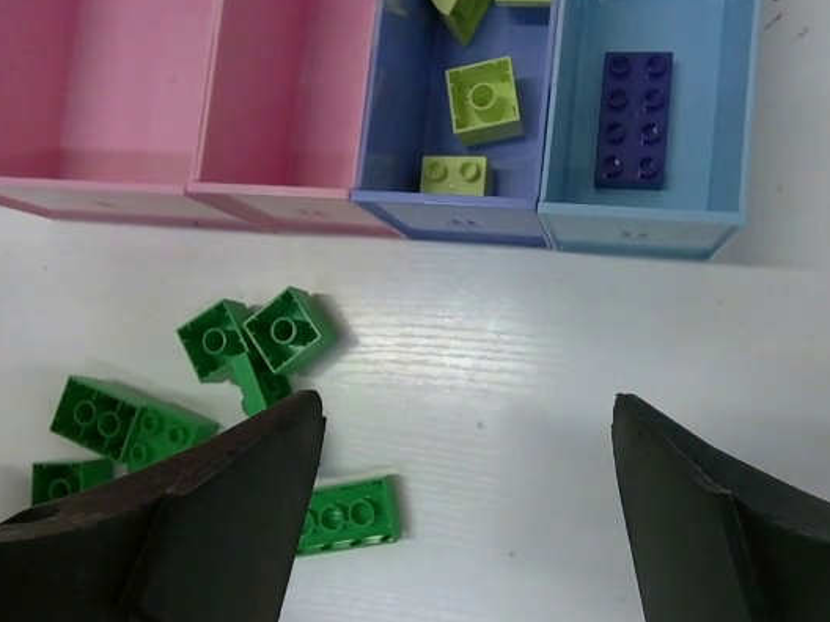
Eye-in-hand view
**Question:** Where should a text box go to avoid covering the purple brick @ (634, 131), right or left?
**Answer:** Left.

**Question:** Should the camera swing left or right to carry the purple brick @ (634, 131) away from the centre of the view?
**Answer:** Left.

